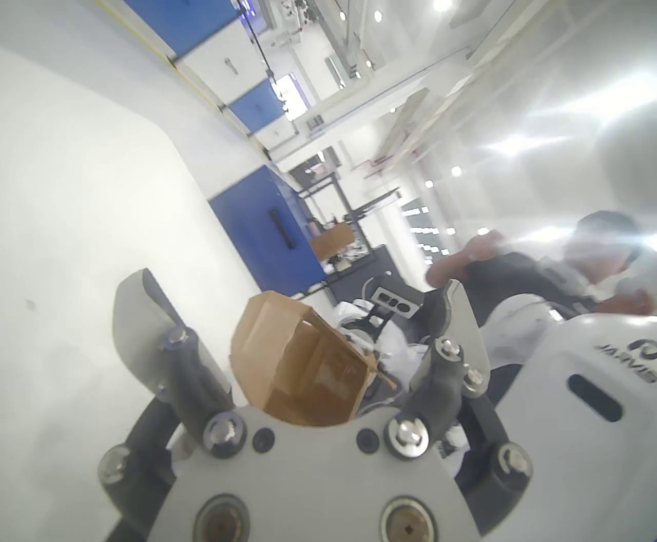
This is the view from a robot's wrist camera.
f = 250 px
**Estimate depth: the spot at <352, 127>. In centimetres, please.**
560.8 cm

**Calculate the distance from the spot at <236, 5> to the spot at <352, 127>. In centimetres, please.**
337.5 cm

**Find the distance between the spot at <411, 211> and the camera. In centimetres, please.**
730.4 cm

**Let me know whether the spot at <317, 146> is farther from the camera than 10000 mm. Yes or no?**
No

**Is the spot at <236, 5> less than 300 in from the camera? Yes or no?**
Yes

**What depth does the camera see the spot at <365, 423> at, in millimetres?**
64 mm

